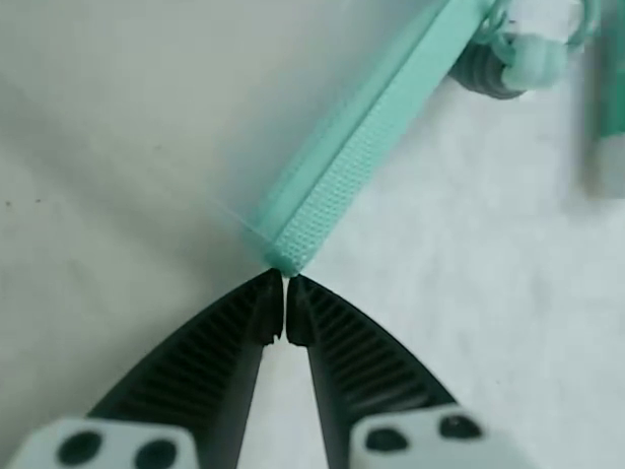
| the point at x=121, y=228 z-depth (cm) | 14 |
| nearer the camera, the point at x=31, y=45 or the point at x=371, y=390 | point at x=371, y=390 |
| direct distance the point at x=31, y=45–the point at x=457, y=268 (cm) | 15 |
